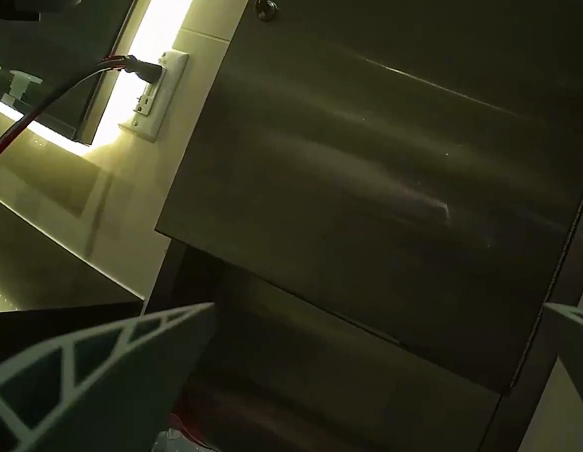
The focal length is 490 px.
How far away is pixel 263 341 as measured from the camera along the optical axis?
23.71 inches

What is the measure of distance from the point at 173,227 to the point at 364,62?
0.258 meters

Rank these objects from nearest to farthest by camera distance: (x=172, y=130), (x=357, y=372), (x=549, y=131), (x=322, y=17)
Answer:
1. (x=549, y=131)
2. (x=322, y=17)
3. (x=357, y=372)
4. (x=172, y=130)

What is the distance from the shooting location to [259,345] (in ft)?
1.987

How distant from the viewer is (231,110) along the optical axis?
0.503 metres

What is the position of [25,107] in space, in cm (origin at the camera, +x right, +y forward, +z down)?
(-38.8, 71.3, -16.7)

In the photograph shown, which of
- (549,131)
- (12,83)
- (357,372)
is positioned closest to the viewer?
(549,131)

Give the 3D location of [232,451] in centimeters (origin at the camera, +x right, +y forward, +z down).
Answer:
(-8.1, 65.2, 29.4)

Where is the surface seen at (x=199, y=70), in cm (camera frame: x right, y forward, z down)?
(-12.0, 61.7, -19.4)

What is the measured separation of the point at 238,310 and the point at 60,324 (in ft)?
0.648

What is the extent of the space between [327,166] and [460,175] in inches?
5.14

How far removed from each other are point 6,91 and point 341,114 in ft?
1.823

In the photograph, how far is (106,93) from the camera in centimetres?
63.0

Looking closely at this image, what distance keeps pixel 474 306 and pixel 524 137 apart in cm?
16.8

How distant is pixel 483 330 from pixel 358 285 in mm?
125

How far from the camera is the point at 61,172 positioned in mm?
720

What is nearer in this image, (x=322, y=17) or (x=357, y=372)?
(x=322, y=17)

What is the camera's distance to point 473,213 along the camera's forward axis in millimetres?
438

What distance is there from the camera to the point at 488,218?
43.4 centimetres

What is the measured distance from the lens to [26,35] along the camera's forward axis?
0.721m

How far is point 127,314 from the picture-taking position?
622 millimetres

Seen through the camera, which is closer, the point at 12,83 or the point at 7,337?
the point at 7,337

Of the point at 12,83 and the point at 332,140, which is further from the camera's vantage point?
the point at 12,83
